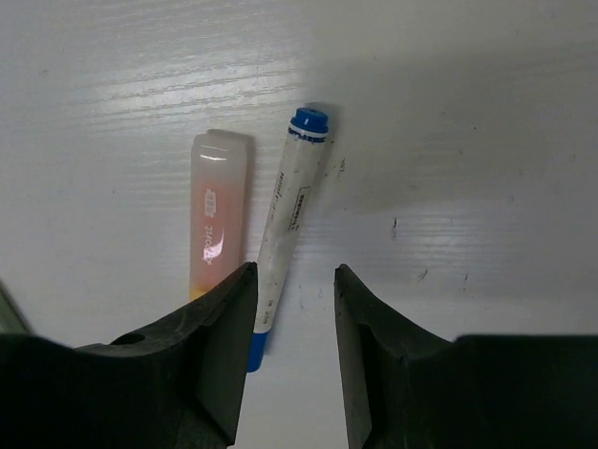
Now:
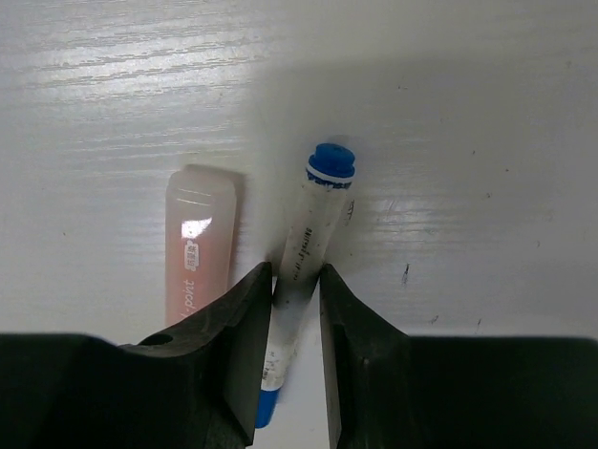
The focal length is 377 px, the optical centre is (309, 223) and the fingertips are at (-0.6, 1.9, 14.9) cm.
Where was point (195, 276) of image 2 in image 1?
[213, 222]
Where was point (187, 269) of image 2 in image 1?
[207, 216]
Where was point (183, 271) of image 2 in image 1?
[204, 218]
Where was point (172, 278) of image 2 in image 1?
[195, 224]
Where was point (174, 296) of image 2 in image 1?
[196, 241]
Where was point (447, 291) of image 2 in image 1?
[434, 246]
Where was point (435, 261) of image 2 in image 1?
[420, 216]
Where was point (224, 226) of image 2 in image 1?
[237, 178]
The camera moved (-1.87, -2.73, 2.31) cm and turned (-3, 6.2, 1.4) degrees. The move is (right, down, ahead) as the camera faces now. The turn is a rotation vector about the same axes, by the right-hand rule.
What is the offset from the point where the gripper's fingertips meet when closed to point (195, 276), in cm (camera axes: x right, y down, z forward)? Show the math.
Match in image 1: (213, 222)
Lens distortion: small
Without the rotation = (213, 222) rotated by (3, -6.2, -1.4) degrees = (168, 205)
Shift in y = 205 − 276 = -71 px
Pixels from centre = 205 − 223 = -18 px
Depth = (focal length × move down − pixels from centre × move ahead) / shift = (377 × (-2.73) − (-18) × 2.31) / (-71) = (-1029.21 − (-41.58)) / (-71) = -987.63 / (-71) = 13.9 cm
Right of the camera = (x − centre x) × depth / focal length = (195 − 309) × 13.9 / 377 = -4.2 cm
Down from the camera = (y − centre y) × depth / focal length = (276 − 223) × 13.9 / 377 = 2.0 cm
Offset = (right, down, depth) − fingertips = (-4.2, 2.0, 13.9) − (-0.6, 1.9, 14.9) = (-3.6, 0.1, -1.0) cm
Between the fingers? maybe
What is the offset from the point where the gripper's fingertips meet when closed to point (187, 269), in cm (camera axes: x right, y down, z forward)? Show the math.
Match in image 1: (207, 216)
Lens distortion: small
Without the rotation = (207, 216) rotated by (3, -6.2, -1.4) degrees = (161, 199)
Shift in y = 199 − 269 = -70 px
Pixels from centre = 199 − 223 = -24 px
Depth = (focal length × move down − pixels from centre × move ahead) / shift = (377 × (-2.73) − (-24) × 2.31) / (-70) = (-1029.21 − (-55.44)) / (-70) = -973.77 / (-70) = 13.9 cm
Right of the camera = (x − centre x) × depth / focal length = (187 − 309) × 13.9 / 377 = -4.5 cm
Down from the camera = (y − centre y) × depth / focal length = (269 − 223) × 13.9 / 377 = 1.7 cm
Offset = (right, down, depth) − fingertips = (-4.5, 1.7, 13.9) − (-0.6, 1.9, 14.9) = (-3.9, -0.2, -1.0) cm
Between the fingers? maybe
